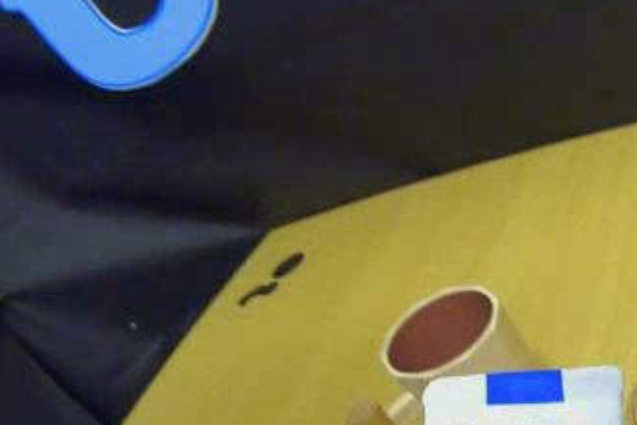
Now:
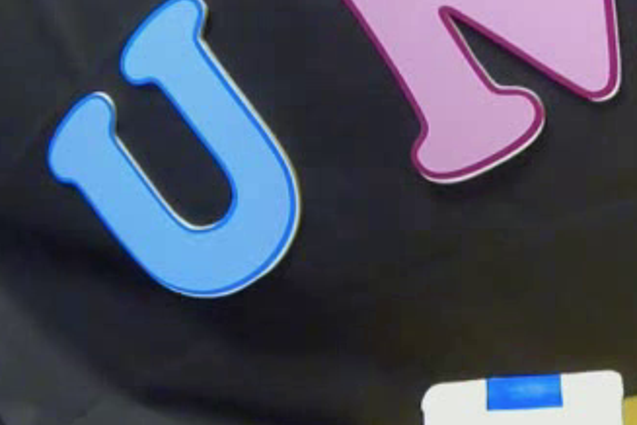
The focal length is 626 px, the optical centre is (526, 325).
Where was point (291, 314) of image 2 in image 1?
[201, 102]
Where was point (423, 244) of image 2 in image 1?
[317, 26]
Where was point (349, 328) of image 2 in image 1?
[252, 109]
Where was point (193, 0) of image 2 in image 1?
out of view
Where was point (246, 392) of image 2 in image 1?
[161, 180]
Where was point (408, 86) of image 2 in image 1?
out of view
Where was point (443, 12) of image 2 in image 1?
out of view
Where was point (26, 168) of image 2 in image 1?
out of view
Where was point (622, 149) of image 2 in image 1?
out of view
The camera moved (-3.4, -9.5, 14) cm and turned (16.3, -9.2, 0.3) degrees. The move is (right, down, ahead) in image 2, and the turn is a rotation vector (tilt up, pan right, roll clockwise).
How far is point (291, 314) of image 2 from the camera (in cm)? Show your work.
Match in image 1: (201, 102)
Lens distortion: too large to triangulate
Estimated depth ≈ 64.0 cm
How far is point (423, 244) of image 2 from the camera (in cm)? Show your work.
Match in image 1: (317, 26)
Lens distortion: too large to triangulate
Estimated depth ≈ 55.3 cm
